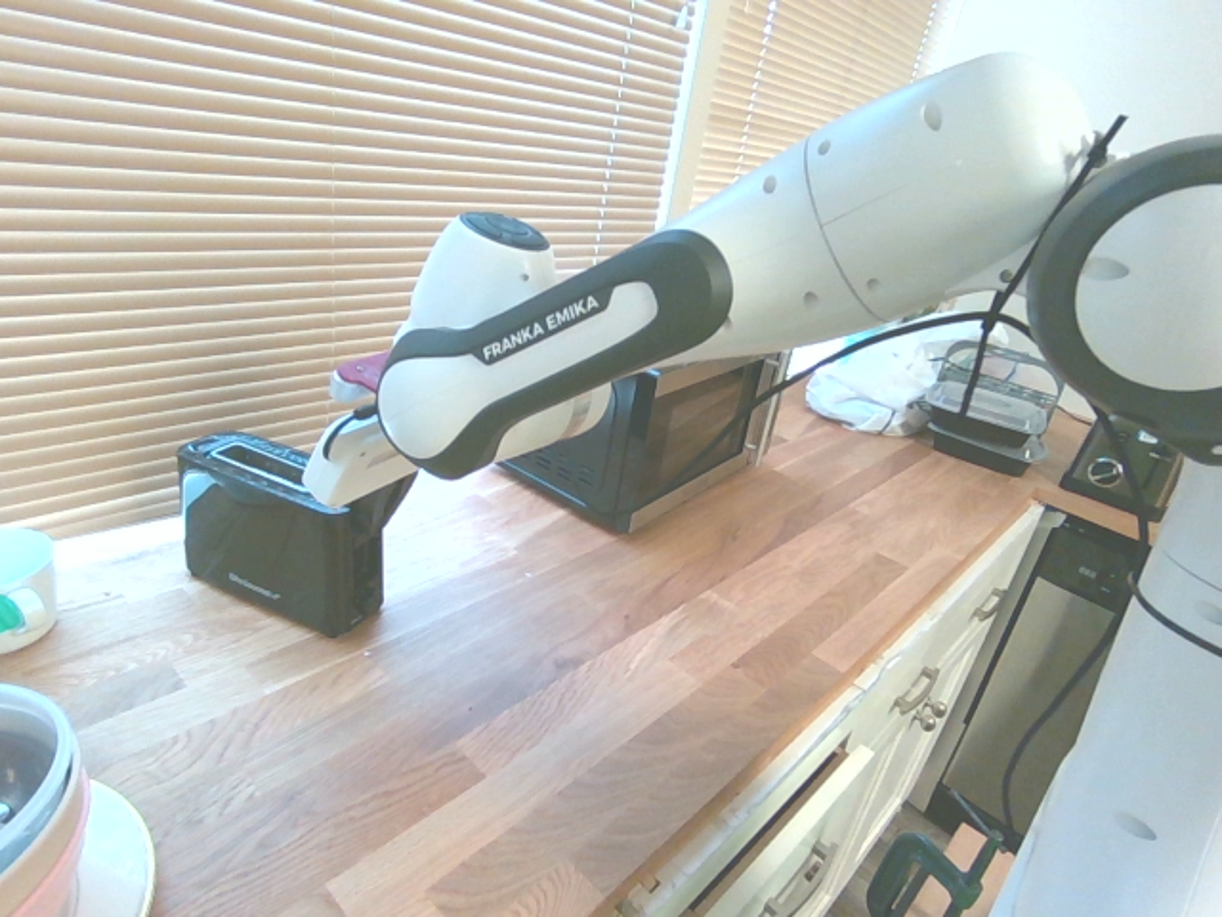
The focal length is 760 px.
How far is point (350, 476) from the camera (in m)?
0.601
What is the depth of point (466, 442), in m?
0.466
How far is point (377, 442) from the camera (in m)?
0.597
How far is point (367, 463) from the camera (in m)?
0.609
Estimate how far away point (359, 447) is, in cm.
58.5
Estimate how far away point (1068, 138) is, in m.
0.324
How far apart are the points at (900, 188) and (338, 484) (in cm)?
44.9
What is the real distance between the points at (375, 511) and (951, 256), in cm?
54.3
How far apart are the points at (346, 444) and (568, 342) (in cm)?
25.0
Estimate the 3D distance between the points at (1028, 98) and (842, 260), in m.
0.099
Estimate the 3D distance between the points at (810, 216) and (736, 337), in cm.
6.9
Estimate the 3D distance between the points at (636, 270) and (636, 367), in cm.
5.2
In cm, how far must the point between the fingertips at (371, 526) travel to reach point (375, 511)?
4.0
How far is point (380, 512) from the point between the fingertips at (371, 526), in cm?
4.1
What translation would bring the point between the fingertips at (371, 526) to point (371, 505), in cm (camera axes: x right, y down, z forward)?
1.1, -2.3, -3.4
